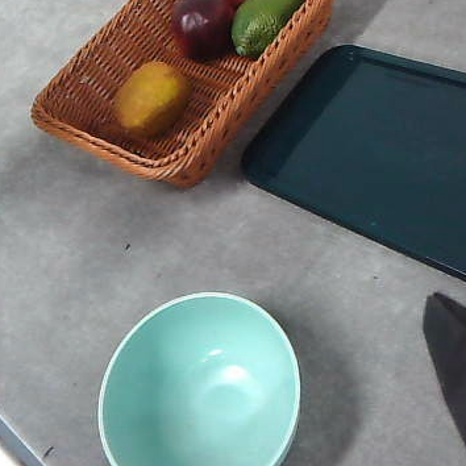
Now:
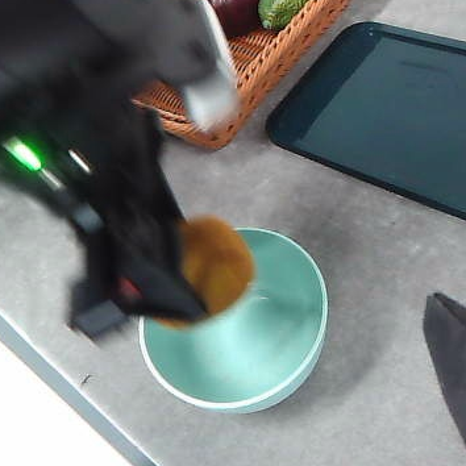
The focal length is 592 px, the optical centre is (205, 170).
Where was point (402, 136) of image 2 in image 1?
[384, 176]
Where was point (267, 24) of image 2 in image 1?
[241, 50]
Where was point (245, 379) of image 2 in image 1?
[215, 459]
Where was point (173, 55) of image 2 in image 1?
moved
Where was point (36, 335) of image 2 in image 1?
out of view
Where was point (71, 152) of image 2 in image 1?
moved
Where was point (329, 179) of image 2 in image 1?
[307, 224]
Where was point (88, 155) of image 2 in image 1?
moved
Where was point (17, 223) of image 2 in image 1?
out of view
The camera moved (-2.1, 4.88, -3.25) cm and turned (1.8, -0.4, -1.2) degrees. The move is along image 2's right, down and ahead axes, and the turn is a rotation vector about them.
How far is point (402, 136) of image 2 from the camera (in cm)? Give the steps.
In image 1: (384, 176)
Lens distortion: small
With the camera's turn undone = (384, 176) rotated by (-1.8, 0.4, 1.2) degrees = (388, 198)
Disparity in y = 198 - 136 = 62 px
Pixels from centre = 198 - 170 = 28 px
Depth = (focal length * move down - pixels from centre * move ahead) / disparity = (592 * 4.88 - 28 * (-3.25)) / 62 = (2888.96 - (-91)) / 62 = 2979.96 / 62 = 48.1 cm
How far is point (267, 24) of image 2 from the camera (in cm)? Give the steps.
In image 1: (241, 50)
Lens distortion: small
With the camera's turn undone = (241, 50) rotated by (-1.8, 0.4, 1.2) degrees = (247, 70)
Disparity in y = 70 - 24 = 46 px
Pixels from centre = 70 - 170 = -100 px
Depth = (focal length * move down - pixels from centre * move ahead) / disparity = (592 * 4.88 - (-100) * (-3.25)) / 46 = (2888.96 - 325) / 46 = 2563.96 / 46 = 55.7 cm
